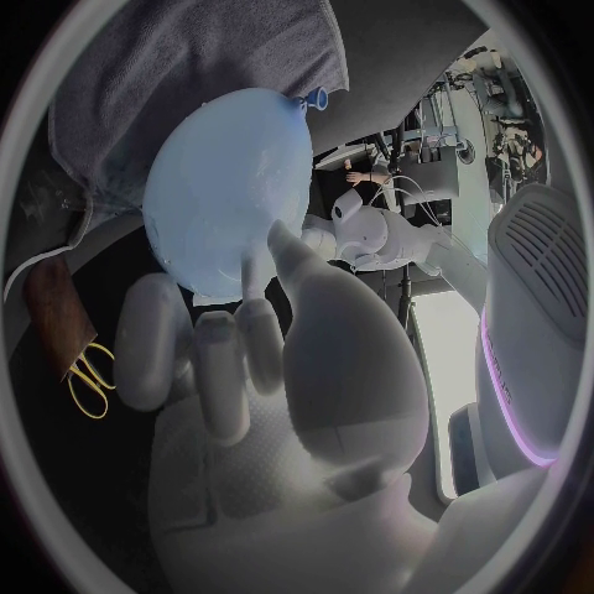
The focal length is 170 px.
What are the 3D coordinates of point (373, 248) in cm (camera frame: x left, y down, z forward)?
(-14.3, -6.9, 27.1)

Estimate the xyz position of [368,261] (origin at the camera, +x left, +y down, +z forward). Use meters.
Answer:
(-0.146, -0.054, 0.301)

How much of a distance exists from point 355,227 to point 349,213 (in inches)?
0.91

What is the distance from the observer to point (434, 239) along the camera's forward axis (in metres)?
0.35

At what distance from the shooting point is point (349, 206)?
9.87 inches

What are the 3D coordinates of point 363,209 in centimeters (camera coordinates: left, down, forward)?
(-12.7, -12.5, 26.9)

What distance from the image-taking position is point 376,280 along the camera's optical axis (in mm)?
2425

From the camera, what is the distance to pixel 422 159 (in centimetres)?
86.2

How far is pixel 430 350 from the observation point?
1465 millimetres

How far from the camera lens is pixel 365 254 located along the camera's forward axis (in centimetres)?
28.8

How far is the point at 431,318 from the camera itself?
1682 mm

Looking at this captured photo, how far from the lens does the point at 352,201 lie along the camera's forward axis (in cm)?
24.9

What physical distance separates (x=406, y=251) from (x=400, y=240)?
0.109 ft

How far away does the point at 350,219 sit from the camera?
0.870ft
